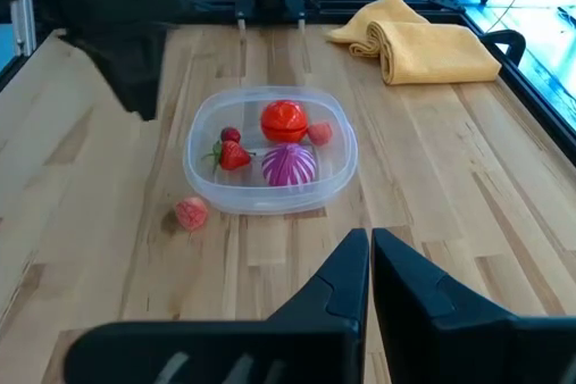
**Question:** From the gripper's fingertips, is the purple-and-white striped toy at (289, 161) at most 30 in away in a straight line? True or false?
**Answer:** true

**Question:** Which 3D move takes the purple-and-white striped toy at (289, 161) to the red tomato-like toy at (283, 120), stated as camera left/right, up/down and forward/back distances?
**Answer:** left 0.4 in / up 1.9 in / forward 1.2 in

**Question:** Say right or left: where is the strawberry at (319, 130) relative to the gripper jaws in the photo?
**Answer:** left

